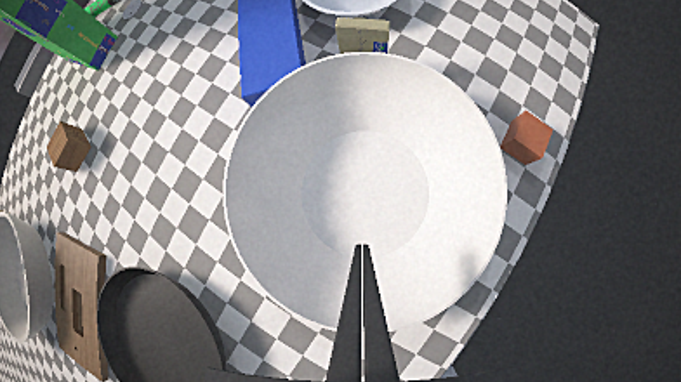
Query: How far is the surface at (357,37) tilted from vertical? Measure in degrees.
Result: 1
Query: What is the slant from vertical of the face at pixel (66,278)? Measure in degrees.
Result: 88
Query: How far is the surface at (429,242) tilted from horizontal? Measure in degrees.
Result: 40
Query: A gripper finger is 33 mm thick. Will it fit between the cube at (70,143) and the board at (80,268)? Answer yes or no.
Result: yes
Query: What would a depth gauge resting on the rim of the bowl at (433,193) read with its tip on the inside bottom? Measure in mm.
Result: 38
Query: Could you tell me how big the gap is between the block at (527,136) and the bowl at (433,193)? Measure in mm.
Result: 28
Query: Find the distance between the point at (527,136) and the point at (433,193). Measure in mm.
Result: 70
